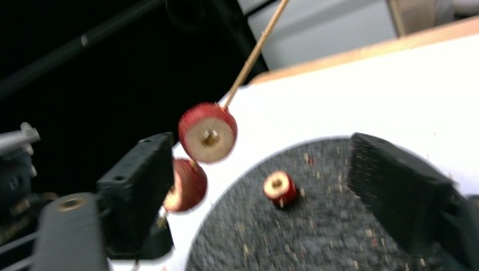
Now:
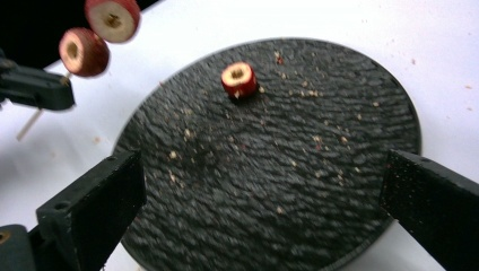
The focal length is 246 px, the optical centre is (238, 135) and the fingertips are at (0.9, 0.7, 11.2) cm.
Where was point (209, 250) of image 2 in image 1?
out of view
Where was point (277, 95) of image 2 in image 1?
[317, 193]
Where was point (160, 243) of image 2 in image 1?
out of view
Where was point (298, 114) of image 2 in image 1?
[343, 209]
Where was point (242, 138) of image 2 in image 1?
[297, 244]
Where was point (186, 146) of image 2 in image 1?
[248, 262]
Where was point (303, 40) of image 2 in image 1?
[325, 139]
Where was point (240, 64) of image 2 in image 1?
[277, 174]
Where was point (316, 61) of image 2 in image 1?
[343, 154]
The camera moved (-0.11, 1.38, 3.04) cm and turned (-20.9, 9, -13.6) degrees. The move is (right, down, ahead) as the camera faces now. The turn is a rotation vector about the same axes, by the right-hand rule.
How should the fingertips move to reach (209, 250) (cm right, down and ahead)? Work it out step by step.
In image 1: out of view, so can't triangulate
Depth ~ 12.8 cm
Right of the camera = (x - centre x) * depth / focal length = (209 - 238) * 12.8 / 246 = -1.5 cm
Down from the camera = (y - centre y) * depth / focal length = (250 - 135) * 12.8 / 246 = 6.0 cm
From the fingertips = (right, down, depth) - fingertips = (-1.5, 6.0, 12.8) - (0.9, 0.7, 11.2) = (-2.4, 5.3, 1.6) cm
Between the fingers? no
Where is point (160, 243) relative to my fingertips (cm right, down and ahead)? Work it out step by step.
In image 1: out of view, so can't triangulate
Depth ~ 13.6 cm
Right of the camera = (x - centre x) * depth / focal length = (160 - 238) * 13.6 / 246 = -4.3 cm
Down from the camera = (y - centre y) * depth / focal length = (243 - 135) * 13.6 / 246 = 6.0 cm
From the fingertips = (right, down, depth) - fingertips = (-4.3, 6.0, 13.6) - (0.9, 0.7, 11.2) = (-5.2, 5.3, 2.4) cm
Between the fingers? no
